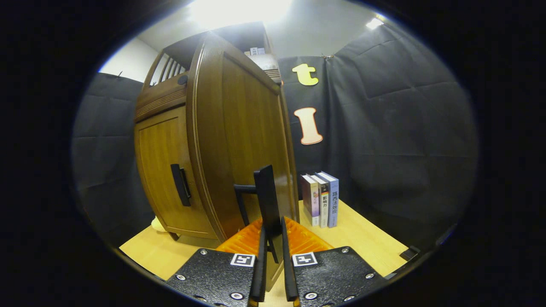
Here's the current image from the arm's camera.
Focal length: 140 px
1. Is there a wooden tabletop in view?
yes
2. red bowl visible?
no
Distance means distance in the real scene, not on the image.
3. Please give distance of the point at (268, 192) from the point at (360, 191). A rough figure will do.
832 mm or so.
